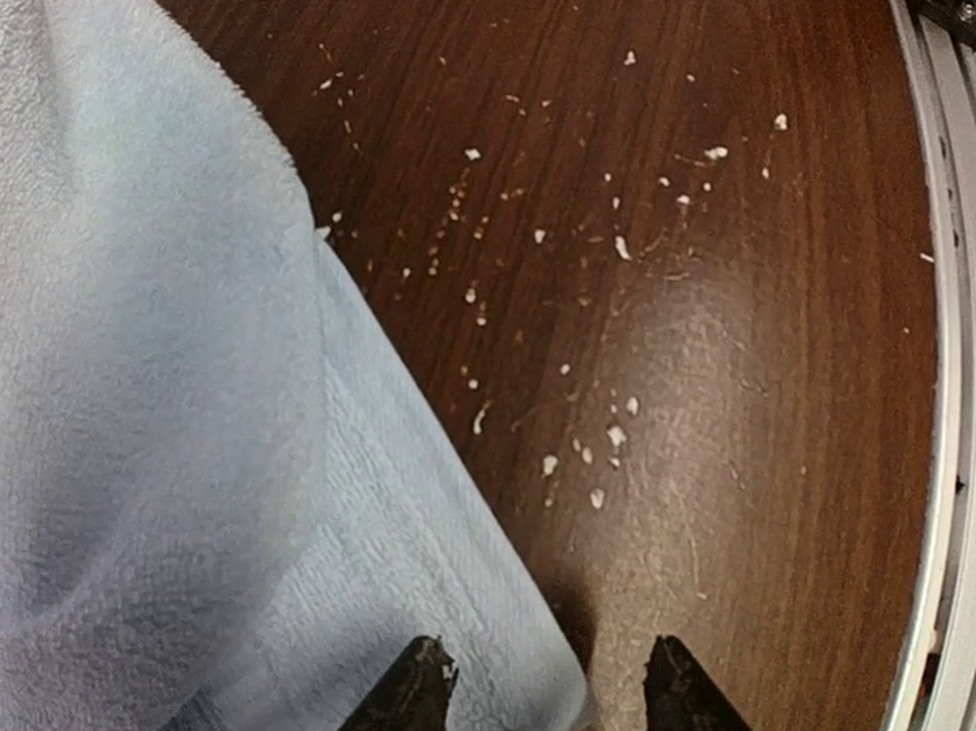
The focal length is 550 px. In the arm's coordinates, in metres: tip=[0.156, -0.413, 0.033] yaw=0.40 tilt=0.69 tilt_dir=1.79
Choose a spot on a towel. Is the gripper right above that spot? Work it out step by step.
Towel: at (241, 505)
Where the gripper would land: (532, 643)
Error right in the picture ≈ -0.058 m
Error up in the picture ≈ 0.028 m
Picture right, in the arm's axes = (cos(yaw), sin(yaw)) = (cos(0.40), sin(0.40)) = (0.921, 0.389)
Picture up, in the arm's axes = (-sin(yaw), cos(yaw)) = (-0.389, 0.921)
Move = error right × picture right + error up × picture up = -0.058 × (0.921, 0.389) + 0.028 × (-0.389, 0.921) = (-0.064, 0.003) m
New position = tip + move = (0.156, -0.413) + (-0.064, 0.003) = (0.092, -0.410) m
Length of the move = √((-0.064)² + 0.003²) = 0.064 m
Lined up (within 0.02 m)? 0.064 ≥ 0.02, so no
